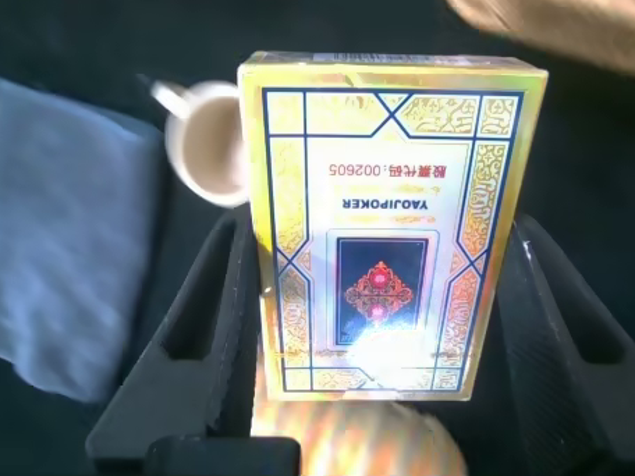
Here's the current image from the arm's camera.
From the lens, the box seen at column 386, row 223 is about 0.114 m away.
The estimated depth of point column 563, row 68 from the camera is 0.194 m.
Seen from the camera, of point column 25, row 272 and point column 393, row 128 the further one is point column 25, row 272.
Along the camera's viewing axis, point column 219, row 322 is 0.096 m out.
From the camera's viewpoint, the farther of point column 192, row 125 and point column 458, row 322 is point column 192, row 125.
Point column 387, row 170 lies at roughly 0.107 m from the camera.
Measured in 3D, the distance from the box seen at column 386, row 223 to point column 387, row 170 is 0.015 m.
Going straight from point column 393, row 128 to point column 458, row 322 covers 0.062 m.
